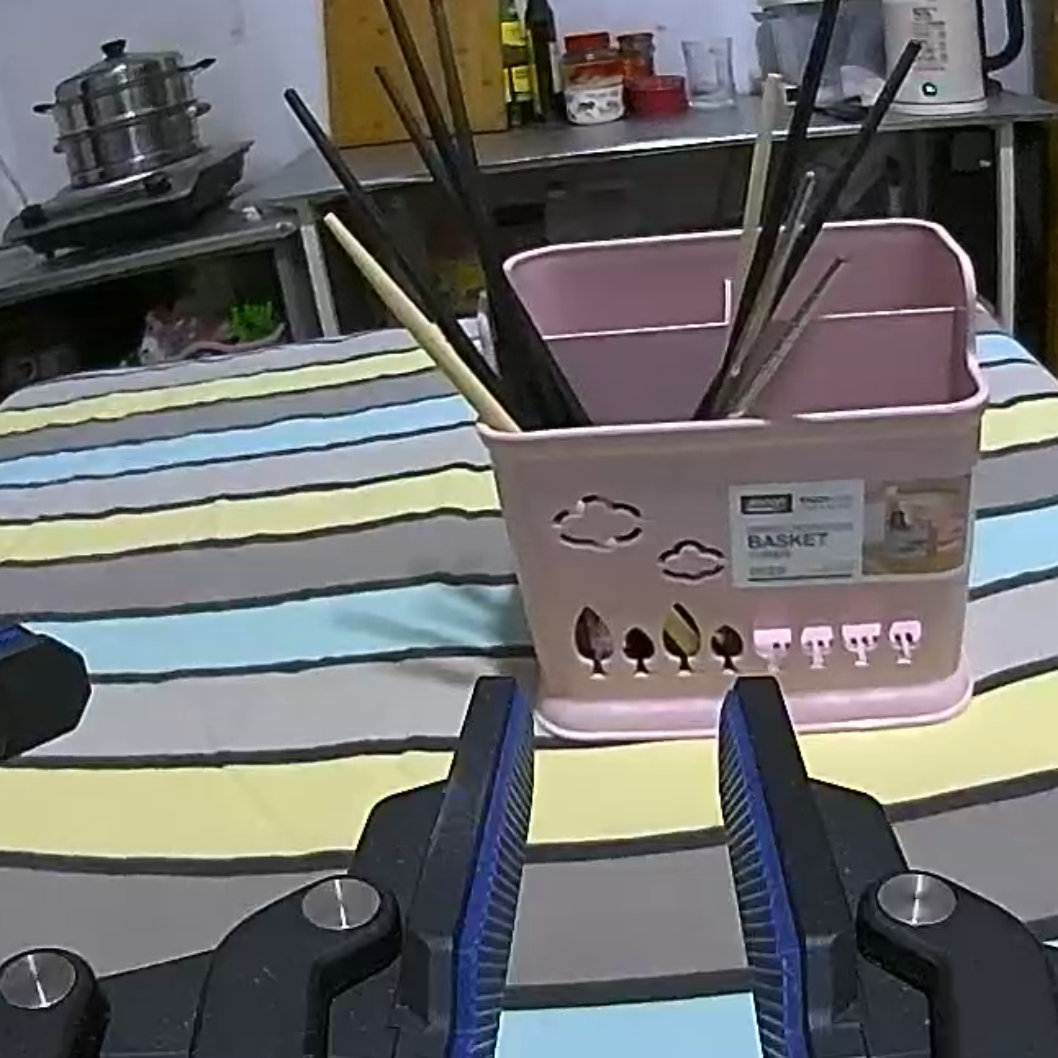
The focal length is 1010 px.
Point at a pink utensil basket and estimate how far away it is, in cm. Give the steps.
Location: (791, 536)
Edge pixels: (500, 495), (974, 467)
Apparent size = sqrt((974 - 500)**2 + (495 - 467)**2) = 475 px
Real size ~ 13.7 cm
Depth = focal length * real size / apparent size = 1010 * 13.7 / 475 = 29.1 cm
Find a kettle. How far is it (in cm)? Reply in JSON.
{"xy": [929, 4], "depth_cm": 124.3}
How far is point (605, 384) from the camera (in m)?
0.322
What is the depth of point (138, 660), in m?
0.391
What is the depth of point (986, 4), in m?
1.273
